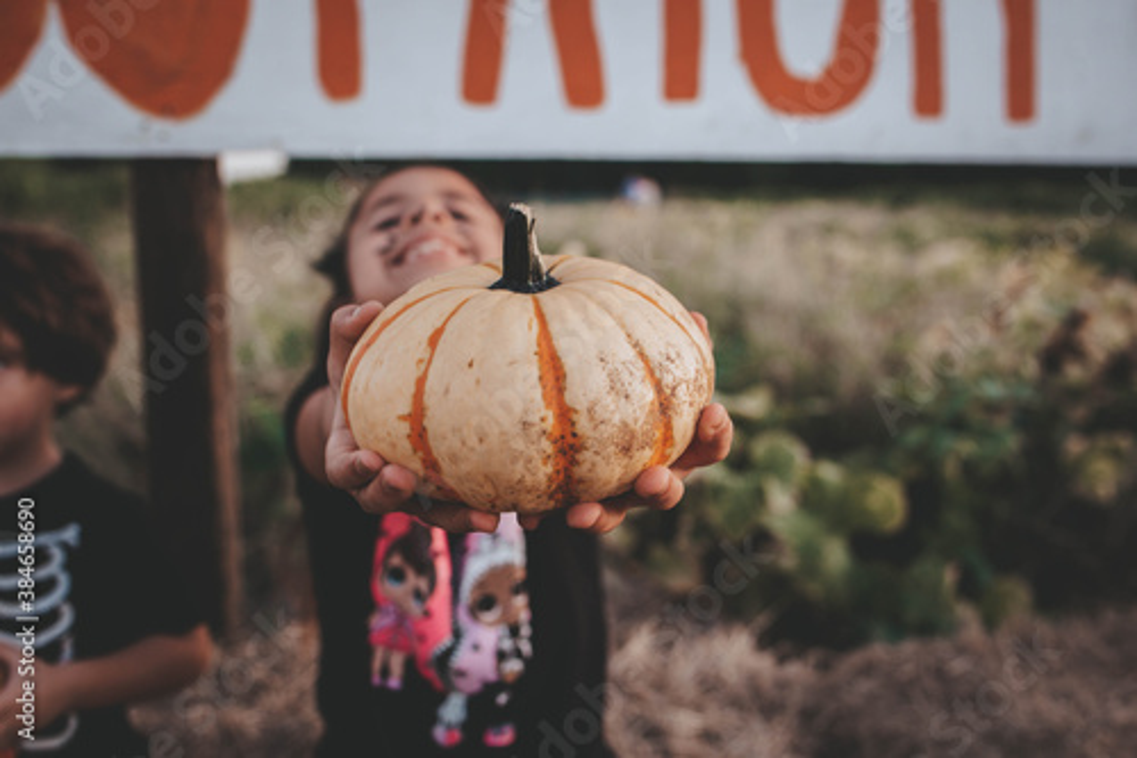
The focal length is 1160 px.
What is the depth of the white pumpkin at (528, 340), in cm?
52.8
